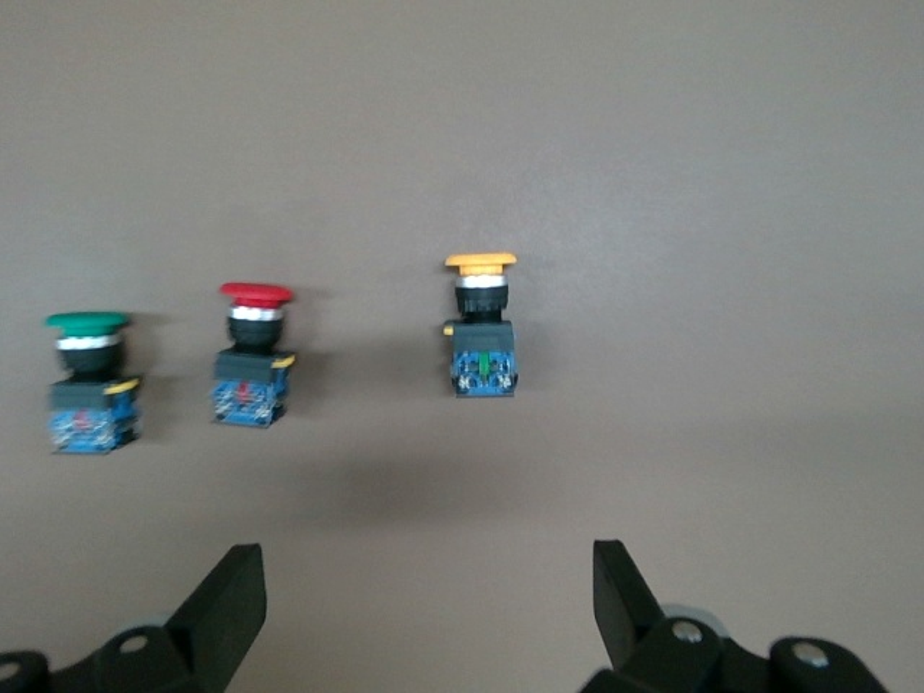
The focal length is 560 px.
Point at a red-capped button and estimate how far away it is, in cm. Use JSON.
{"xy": [249, 295], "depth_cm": 30.7}
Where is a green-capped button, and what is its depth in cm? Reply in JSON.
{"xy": [75, 324], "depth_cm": 30.6}
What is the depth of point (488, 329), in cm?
30.8
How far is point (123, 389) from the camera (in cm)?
32.3
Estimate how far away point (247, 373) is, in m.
0.312
